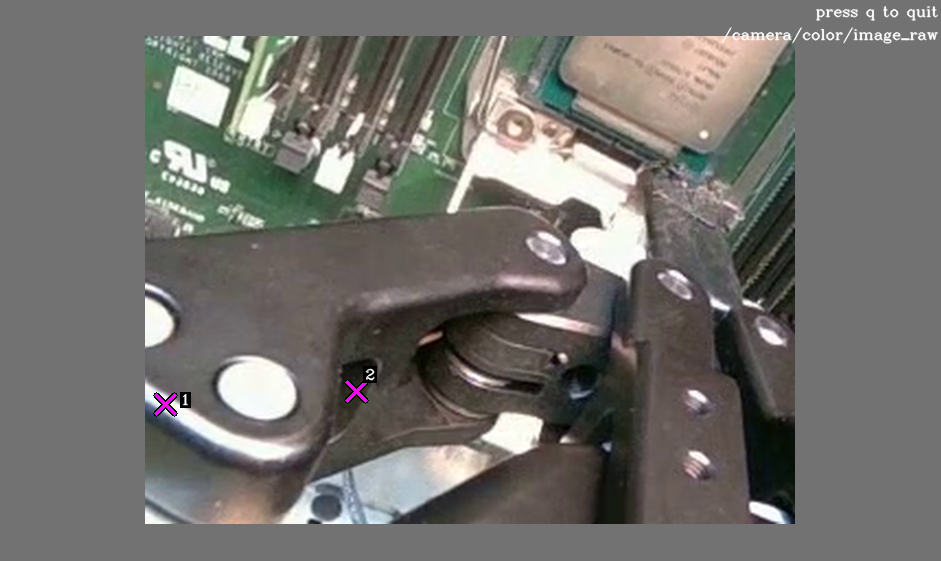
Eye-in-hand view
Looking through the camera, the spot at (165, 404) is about 68 mm away.
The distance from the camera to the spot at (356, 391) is 99 mm.
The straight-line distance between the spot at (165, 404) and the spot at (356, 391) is 33 mm.
